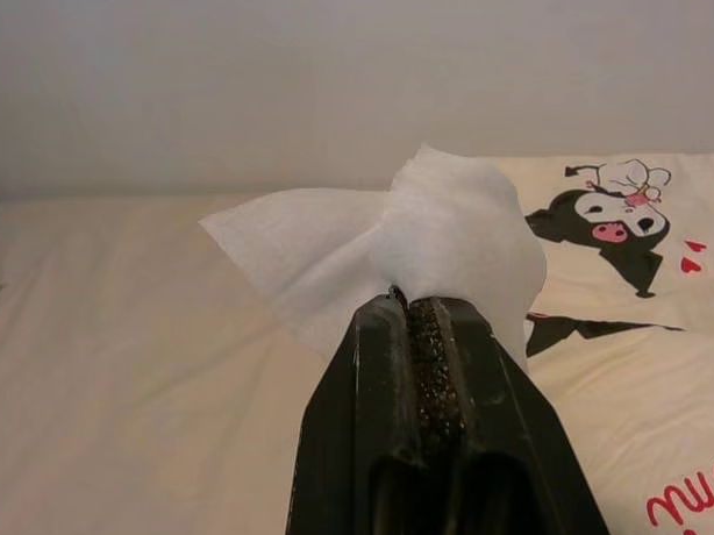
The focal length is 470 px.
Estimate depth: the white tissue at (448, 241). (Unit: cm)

10.5 centimetres

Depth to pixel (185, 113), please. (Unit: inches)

35.2 inches

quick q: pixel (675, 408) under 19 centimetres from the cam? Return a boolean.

False

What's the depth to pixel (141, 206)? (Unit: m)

0.966 metres

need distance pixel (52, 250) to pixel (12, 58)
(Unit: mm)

377 millimetres

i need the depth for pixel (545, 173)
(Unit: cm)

71.4 centimetres

